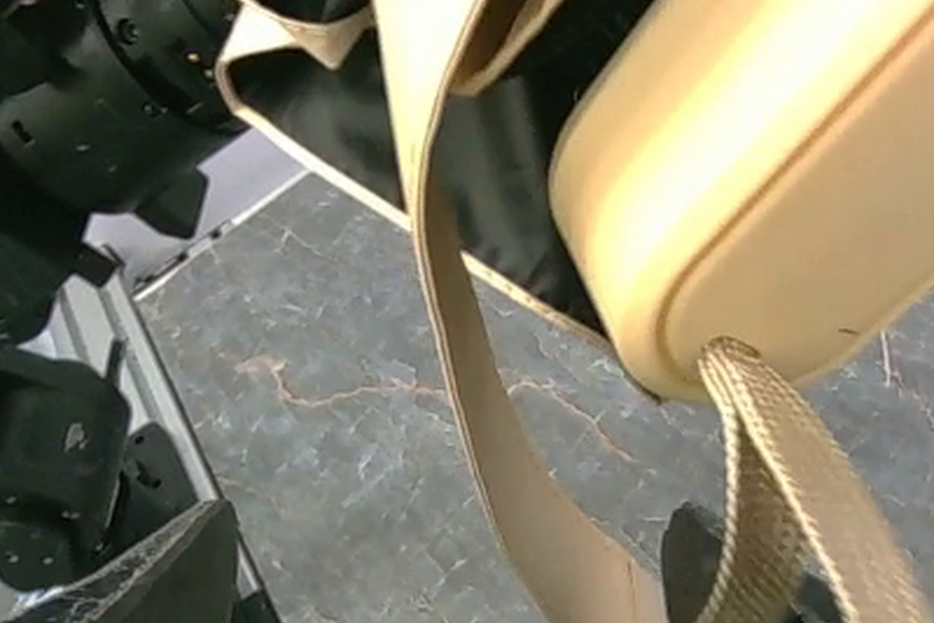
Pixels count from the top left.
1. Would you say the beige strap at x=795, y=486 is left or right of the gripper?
For the beige strap at x=795, y=486, it's right.
